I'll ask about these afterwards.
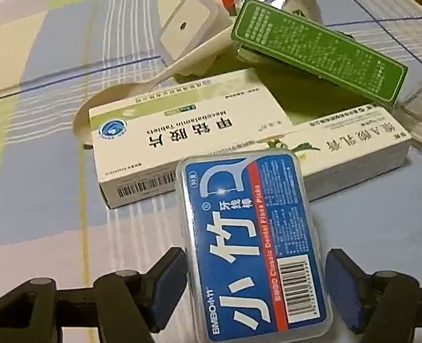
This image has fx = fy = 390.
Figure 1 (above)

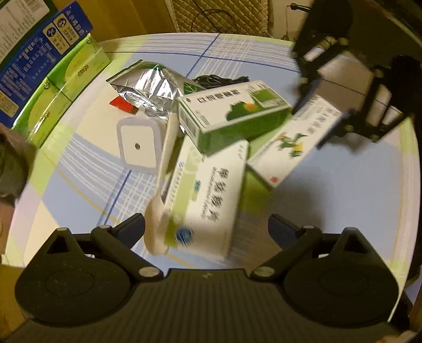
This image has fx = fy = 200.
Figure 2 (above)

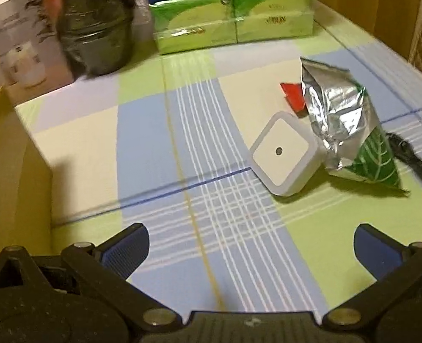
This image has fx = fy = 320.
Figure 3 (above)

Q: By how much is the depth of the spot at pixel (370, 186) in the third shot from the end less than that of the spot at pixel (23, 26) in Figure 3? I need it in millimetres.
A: 160
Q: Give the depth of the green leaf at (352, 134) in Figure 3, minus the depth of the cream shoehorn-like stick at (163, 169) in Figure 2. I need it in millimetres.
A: 59
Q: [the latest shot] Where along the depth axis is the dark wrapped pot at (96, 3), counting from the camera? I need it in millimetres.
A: 396
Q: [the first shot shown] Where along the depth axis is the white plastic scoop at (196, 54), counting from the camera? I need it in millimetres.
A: 293
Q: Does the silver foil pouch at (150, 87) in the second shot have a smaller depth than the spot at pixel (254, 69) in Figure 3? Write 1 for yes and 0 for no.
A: 1
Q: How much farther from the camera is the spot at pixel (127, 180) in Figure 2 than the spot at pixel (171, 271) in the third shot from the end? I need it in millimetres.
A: 118
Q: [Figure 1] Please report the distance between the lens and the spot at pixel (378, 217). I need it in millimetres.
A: 212
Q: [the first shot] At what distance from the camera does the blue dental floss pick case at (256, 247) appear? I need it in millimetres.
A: 142
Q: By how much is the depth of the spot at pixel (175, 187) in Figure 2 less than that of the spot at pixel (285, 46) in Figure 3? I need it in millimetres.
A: 267
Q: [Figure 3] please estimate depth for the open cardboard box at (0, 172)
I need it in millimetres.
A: 224
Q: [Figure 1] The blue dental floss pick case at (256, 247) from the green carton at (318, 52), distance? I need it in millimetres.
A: 144
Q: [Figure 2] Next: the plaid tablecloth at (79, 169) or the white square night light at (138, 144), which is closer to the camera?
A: white square night light
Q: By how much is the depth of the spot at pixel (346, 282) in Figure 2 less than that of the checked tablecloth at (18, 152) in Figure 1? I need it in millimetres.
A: 233
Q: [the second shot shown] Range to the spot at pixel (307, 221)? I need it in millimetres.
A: 175
